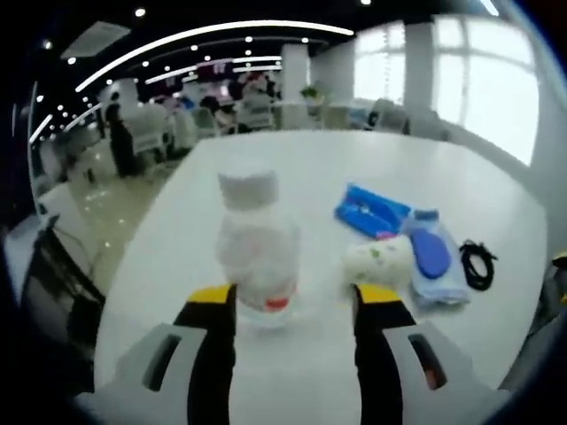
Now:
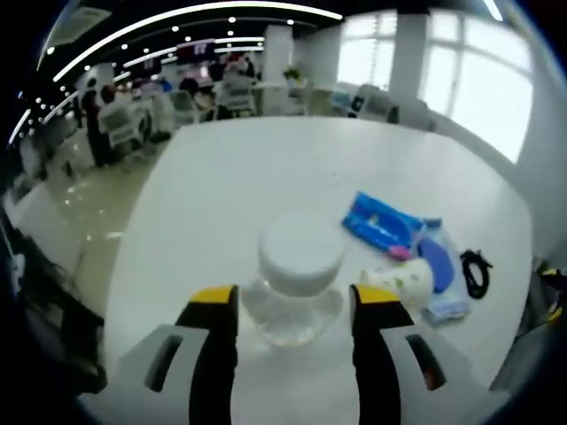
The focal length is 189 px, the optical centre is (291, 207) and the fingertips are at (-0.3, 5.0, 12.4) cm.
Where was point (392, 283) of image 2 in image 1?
[369, 254]
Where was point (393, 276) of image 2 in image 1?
[370, 247]
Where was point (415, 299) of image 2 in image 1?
[393, 270]
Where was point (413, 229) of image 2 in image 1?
[401, 215]
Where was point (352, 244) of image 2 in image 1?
[343, 232]
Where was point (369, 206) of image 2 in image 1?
[357, 195]
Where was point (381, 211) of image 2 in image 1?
[368, 199]
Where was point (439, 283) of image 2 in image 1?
[431, 269]
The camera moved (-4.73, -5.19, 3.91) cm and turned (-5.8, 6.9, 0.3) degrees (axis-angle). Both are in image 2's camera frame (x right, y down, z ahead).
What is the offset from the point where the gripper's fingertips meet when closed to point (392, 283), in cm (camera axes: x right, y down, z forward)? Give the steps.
Match in image 1: (369, 254)
Lens distortion: too large to triangulate
Depth by eye ≈ 17.3 cm
Right of the camera ≈ 11.1 cm
Down from the camera ≈ 8.3 cm
From the fingertips = (right, down, depth) − fingertips = (11.1, 8.3, 17.3) − (-0.3, 5.0, 12.4) = (11.4, 3.3, 4.9) cm
Would closing now pinch that exact spot? no
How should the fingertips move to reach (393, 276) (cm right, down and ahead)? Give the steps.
Match in image 1: (370, 247)
Lens distortion: too large to triangulate
Depth by eye ≈ 17.8 cm
Right of the camera ≈ 11.4 cm
Down from the camera ≈ 7.7 cm
From the fingertips = (right, down, depth) − fingertips = (11.4, 7.7, 17.8) − (-0.3, 5.0, 12.4) = (11.7, 2.7, 5.4) cm
Would closing now pinch that exact spot? no
